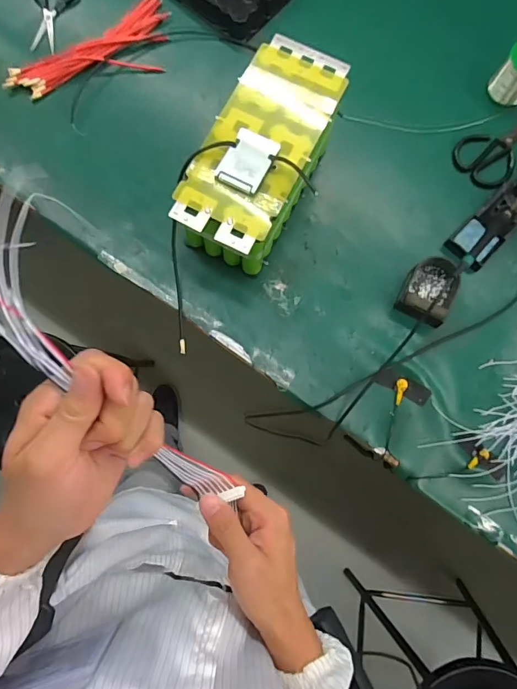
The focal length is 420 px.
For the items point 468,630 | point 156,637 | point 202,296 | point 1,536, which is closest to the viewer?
point 1,536

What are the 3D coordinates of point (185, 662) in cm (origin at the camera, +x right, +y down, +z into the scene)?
(-4.9, 21.4, 27.6)

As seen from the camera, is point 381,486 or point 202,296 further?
point 381,486

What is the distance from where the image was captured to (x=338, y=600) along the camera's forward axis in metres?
1.24

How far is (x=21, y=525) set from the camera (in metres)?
0.23

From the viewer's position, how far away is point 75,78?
2.416ft

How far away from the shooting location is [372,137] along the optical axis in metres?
0.74

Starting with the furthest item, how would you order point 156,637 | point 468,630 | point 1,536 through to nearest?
point 468,630 → point 156,637 → point 1,536

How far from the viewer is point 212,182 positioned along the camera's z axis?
0.56 meters

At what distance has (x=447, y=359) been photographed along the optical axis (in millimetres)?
681

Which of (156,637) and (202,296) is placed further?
(202,296)

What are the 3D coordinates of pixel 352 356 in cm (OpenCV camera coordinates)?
(14.5, 2.0, 66.9)

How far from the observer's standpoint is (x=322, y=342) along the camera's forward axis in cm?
67.4

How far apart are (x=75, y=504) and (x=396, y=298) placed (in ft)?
1.92

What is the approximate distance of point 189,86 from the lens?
0.77 metres

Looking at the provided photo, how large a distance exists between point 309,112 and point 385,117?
0.24 meters

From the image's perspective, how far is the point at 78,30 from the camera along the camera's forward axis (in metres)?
0.80

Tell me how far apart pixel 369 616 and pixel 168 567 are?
94.4 cm

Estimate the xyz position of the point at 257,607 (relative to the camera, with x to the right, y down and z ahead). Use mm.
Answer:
(-1, 189, 299)

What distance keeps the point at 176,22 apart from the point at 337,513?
1.27m

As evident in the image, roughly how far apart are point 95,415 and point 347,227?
0.60 meters

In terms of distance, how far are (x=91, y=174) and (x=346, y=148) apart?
1.426 feet

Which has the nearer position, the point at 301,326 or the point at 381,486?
the point at 301,326
